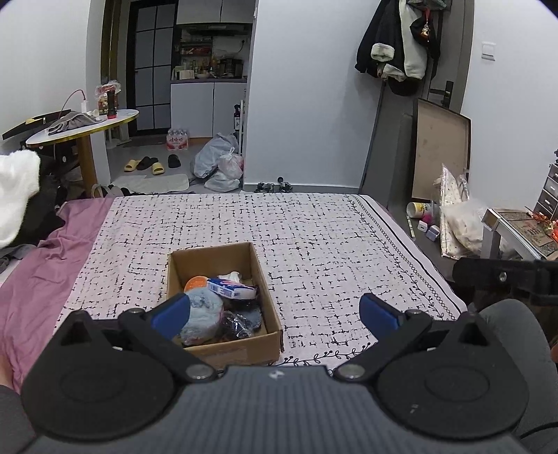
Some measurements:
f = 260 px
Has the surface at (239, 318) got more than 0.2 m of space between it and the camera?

Yep.

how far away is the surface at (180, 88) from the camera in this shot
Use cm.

From the viewpoint of this photo, the surface at (180, 88) is 231.3 cm away.

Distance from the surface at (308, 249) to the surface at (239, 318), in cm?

Going straight from the surface at (239, 318) to the surface at (308, 249) covers 32.4 cm.

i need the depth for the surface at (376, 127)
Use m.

The camera is separated from the surface at (376, 127) by 1.656 m.

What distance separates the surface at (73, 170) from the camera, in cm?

The range from the camera to the surface at (73, 170) is 129.8 cm.

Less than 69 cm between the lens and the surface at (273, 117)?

Nope.

